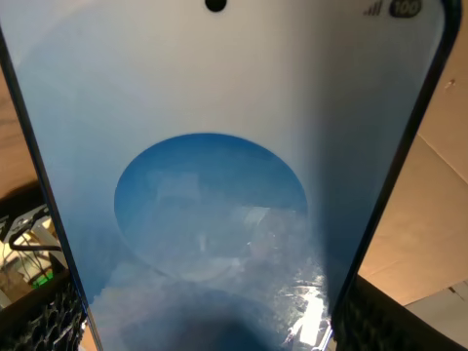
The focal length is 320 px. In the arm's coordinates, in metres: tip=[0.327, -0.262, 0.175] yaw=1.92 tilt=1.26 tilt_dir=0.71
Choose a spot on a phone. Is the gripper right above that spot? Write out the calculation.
Phone: pixel (220, 113)
Going straight down, the gripper lands at: (209, 288)
Error right in the picture ≈ 0.035 m
Error up in the picture ≈ 0.032 m
Picture right, in the arm's axes = (cos(yaw), sin(yaw)) = (cos(1.92), sin(1.92)) = (-0.342, 0.940)
Picture up, in the arm's axes = (-sin(yaw), cos(yaw)) = (-0.940, -0.342)
Move = error right · picture right + error up · picture up = 0.035 · (-0.342, 0.940) + 0.032 · (-0.940, -0.342) = (-0.042, 0.022) m
Goal = tip + move = (0.327, -0.262) + (-0.042, 0.022) = (0.285, -0.240) m
Length of the move = √((-0.042)² + 0.022²) = 0.047 m
Lined up (within 0.02 m)? 0.047 ≥ 0.02, so no
